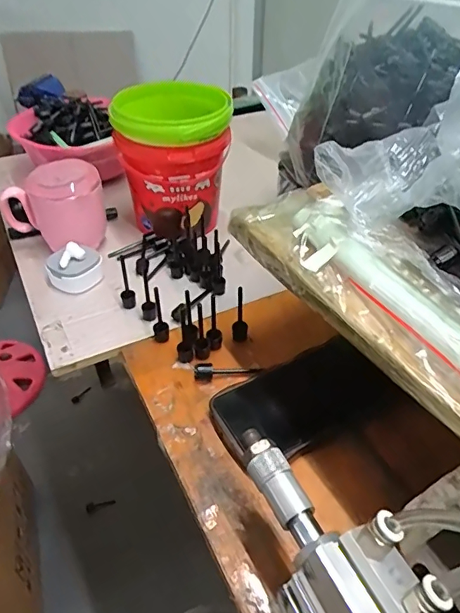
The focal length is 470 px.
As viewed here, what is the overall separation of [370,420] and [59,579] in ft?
2.778

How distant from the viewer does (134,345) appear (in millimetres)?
455

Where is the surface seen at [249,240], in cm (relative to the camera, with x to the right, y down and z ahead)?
(1.6, -5.2, 36.7)

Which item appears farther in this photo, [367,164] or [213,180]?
[213,180]

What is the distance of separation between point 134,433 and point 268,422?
0.863m

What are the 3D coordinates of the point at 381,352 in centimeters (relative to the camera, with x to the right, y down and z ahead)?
(8.8, 2.7, 27.4)

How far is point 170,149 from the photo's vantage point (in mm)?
492

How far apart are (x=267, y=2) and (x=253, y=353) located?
157.3 centimetres

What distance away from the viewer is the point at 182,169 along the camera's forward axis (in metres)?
0.513

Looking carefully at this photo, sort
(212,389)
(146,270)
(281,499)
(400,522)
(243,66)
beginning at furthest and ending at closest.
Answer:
(243,66), (146,270), (212,389), (281,499), (400,522)

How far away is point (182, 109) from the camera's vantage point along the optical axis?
1.886 feet

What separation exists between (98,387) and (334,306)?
110.7 centimetres

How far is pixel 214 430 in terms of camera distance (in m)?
0.383

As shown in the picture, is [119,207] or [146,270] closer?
[146,270]

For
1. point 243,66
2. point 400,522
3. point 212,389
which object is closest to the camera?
point 400,522

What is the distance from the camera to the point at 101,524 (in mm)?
1025

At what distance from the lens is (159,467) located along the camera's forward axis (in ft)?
3.580

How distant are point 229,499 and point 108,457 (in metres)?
0.881

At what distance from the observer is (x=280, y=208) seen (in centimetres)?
38.2

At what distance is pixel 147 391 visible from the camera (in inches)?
16.32

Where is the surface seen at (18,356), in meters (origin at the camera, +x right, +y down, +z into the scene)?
(-0.597, 0.142, 1.334)

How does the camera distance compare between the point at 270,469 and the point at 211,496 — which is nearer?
the point at 270,469

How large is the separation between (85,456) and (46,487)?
106 millimetres
